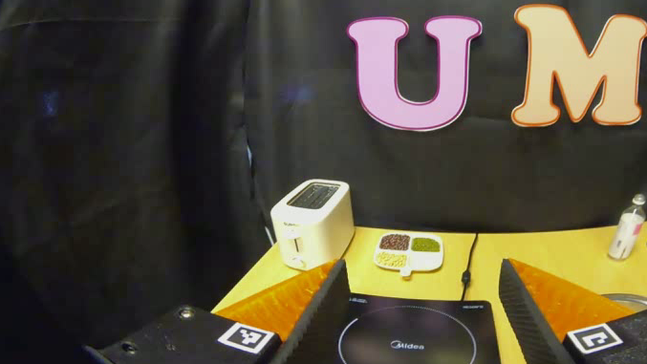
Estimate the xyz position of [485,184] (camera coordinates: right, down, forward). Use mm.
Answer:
(376, 18, 651)

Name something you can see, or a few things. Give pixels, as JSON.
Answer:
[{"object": "cooktop", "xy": [411, 361]}]

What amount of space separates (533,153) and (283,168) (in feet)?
2.166

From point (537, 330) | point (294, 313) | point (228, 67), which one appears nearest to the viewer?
point (537, 330)

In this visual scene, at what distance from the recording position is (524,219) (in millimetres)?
650

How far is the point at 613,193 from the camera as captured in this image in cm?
51.0

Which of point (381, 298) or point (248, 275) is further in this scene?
point (248, 275)

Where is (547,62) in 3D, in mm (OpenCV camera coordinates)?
(452, -275, 458)

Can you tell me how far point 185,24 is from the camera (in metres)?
0.630

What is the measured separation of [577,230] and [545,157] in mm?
284

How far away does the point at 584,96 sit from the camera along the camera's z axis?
17.70 inches

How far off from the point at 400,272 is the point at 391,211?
0.764 ft

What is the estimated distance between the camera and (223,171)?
2.830 ft

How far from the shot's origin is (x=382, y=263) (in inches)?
25.01

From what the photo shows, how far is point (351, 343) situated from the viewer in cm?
39.2

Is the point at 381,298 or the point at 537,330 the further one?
the point at 381,298

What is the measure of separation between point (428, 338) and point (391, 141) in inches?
19.58

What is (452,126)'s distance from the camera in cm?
62.2
